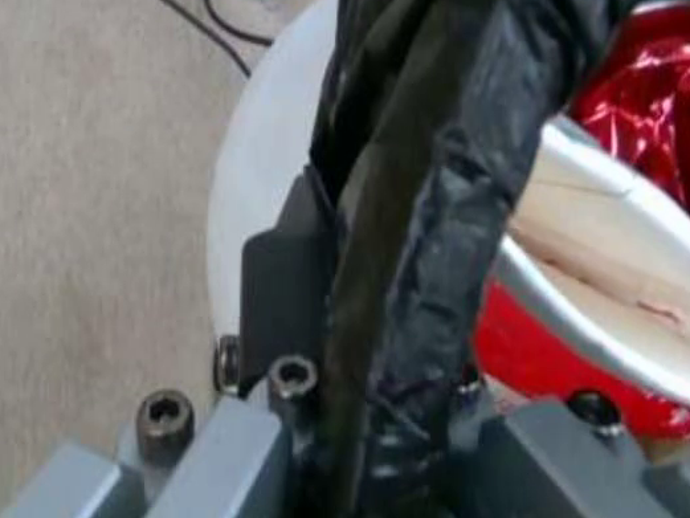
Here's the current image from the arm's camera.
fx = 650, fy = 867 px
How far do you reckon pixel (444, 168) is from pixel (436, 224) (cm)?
about 0.5 cm

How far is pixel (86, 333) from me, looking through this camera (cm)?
about 51.3 cm

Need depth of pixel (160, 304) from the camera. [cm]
about 56.5 cm

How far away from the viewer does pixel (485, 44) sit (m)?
about 0.079 m

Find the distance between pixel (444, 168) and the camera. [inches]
about 3.0 in

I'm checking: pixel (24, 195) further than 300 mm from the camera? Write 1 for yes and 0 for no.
1

